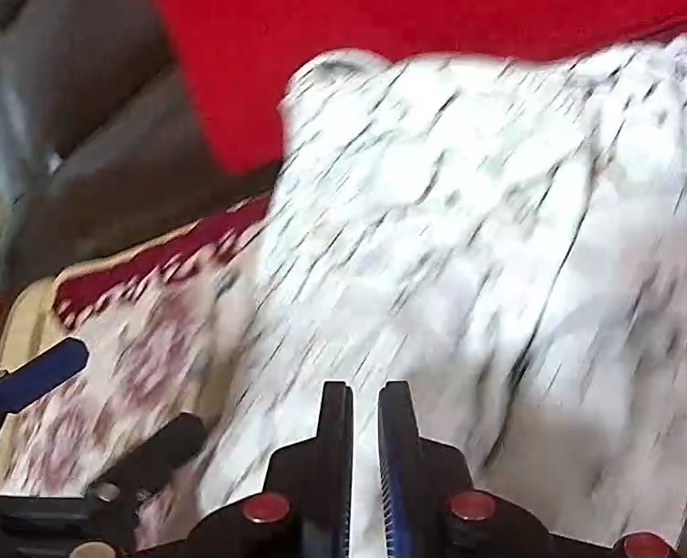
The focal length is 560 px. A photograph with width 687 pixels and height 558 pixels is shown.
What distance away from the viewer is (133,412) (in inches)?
19.84

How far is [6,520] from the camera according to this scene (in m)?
0.172

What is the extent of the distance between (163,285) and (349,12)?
1.140ft

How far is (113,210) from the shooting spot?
2.483 ft

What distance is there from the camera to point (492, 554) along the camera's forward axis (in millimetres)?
68

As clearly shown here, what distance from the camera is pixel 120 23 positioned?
61.3 centimetres

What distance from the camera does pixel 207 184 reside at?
61.6cm

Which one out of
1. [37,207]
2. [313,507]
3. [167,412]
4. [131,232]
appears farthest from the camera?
[37,207]

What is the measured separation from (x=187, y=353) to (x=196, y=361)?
0.094ft

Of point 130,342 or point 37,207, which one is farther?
point 37,207

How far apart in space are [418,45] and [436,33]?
1.8cm

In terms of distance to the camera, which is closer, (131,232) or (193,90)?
(193,90)

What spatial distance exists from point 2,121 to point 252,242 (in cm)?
89.3

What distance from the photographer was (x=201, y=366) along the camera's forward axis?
1.454ft

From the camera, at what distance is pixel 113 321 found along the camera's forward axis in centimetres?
66.0

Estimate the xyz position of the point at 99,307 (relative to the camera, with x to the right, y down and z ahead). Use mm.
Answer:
(-337, 42, 724)

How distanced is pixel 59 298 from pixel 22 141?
401 mm

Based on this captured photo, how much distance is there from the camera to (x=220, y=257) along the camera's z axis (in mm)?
535

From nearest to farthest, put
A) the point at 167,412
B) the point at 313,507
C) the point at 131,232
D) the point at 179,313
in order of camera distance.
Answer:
the point at 313,507, the point at 167,412, the point at 179,313, the point at 131,232

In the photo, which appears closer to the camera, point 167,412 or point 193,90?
point 167,412

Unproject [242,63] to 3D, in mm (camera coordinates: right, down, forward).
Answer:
(-98, -206, 506)

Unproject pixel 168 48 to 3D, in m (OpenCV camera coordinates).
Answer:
(-0.207, -0.267, 0.597)

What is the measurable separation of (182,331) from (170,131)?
24.6 cm
